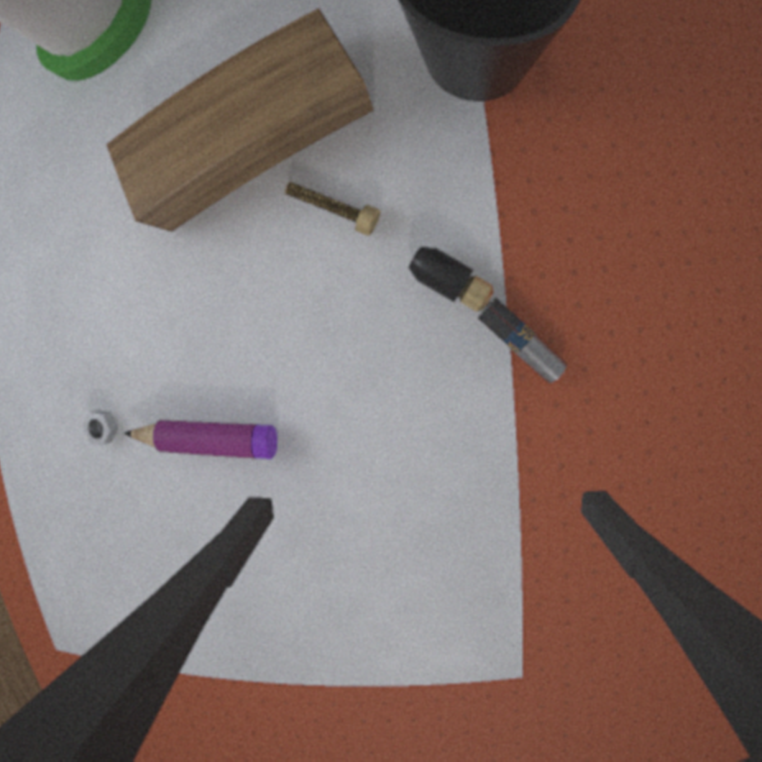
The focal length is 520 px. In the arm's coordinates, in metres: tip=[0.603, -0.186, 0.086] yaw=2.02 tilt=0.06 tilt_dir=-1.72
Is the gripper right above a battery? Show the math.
Battery: pixel (523, 340)
Going straight down, the gripper lands at: (434, 422)
Gap right in the image ~ 0.044 m
Gap up in the image ~ 0.043 m
Image right, in the arm's axes = (cos(yaw), sin(yaw)) = (cos(2.02), sin(2.02)) = (-0.434, 0.901)
Image up, in the arm's axes = (-sin(yaw), cos(yaw)) = (-0.901, -0.434)
Move = gap right * image right + gap up * image up = 0.044 * (-0.434, 0.901) + 0.043 * (-0.901, -0.434) = (-0.058, 0.021) m
Goal = tip + move = (0.603, -0.186) + (-0.058, 0.021) = (0.545, -0.165) m
Length of the move = sqrt((-0.058)**2 + 0.021**2) = 0.062 m
Lined up (within 0.02 m)? 0.062 >= 0.02, so no
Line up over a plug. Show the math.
Plug: pixel (450, 278)
Going straight down, the gripper lands at: (434, 422)
Gap right in the image ~ 0.010 m
Gap up in the image ~ 0.073 m
Image right, in the arm's axes = (cos(yaw), sin(yaw)) = (cos(2.02), sin(2.02)) = (-0.434, 0.901)
Image up, in the arm's axes = (-sin(yaw), cos(yaw)) = (-0.901, -0.434)
Move = gap right * image right + gap up * image up = 0.010 * (-0.434, 0.901) + 0.073 * (-0.901, -0.434) = (-0.070, -0.023) m
Goal = tip + move = (0.603, -0.186) + (-0.070, -0.023) = (0.533, -0.209) m
Length of the move = sqrt((-0.070)**2 + (-0.023)**2) = 0.074 m
Lined up before the move (within 0.02 m)? 0.074 >= 0.02, so no
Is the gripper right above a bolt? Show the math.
Bolt: pixel (337, 207)
Going straight down, the gripper lands at: (434, 422)
Gap right in the image ~ -0.047 m
Gap up in the image ~ 0.112 m
Image right, in the arm's axes = (cos(yaw), sin(yaw)) = (cos(2.02), sin(2.02)) = (-0.434, 0.901)
Image up, in the arm's axes = (-sin(yaw), cos(yaw)) = (-0.901, -0.434)
Move = gap right * image right + gap up * image up = -0.047 * (-0.434, 0.901) + 0.112 * (-0.901, -0.434) = (-0.081, -0.091) m
Goal = tip + move = (0.603, -0.186) + (-0.081, -0.091) = (0.522, -0.277) m
Length of the move = sqrt((-0.081)**2 + (-0.091)**2) = 0.122 m
Lined up (within 0.02 m)? 0.122 >= 0.02, so no
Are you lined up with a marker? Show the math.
Marker: pixel (209, 439)
Going straight down, the gripper lands at: (434, 422)
Gap right in the image ~ -0.118 m
Gap up in the image ~ -0.006 m
Image right, in the arm's axes = (cos(yaw), sin(yaw)) = (cos(2.02), sin(2.02)) = (-0.434, 0.901)
Image up, in the arm's axes = (-sin(yaw), cos(yaw)) = (-0.901, -0.434)
Move = gap right * image right + gap up * image up = -0.118 * (-0.434, 0.901) + (-0.006) * (-0.901, -0.434) = (0.057, -0.104) m
Goal = tip + move = (0.603, -0.186) + (0.057, -0.104) = (0.660, -0.290) m
Length of the move = sqrt(0.057**2 + (-0.104)**2) = 0.119 m
Lined up (within 0.02 m)? 0.119 >= 0.02, so no
